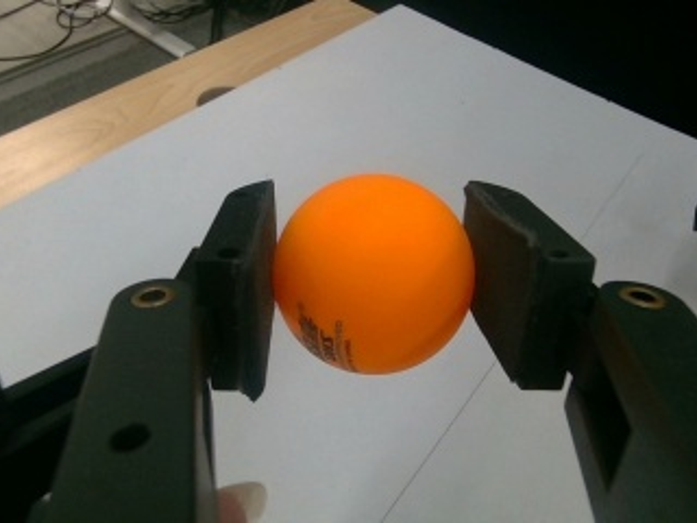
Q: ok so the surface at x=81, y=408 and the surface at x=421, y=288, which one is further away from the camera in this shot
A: The surface at x=421, y=288
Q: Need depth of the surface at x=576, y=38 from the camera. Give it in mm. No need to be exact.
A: About 1046 mm
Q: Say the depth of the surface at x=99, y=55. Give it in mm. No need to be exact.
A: About 1625 mm
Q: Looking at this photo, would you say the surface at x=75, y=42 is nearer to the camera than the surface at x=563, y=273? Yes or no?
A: No
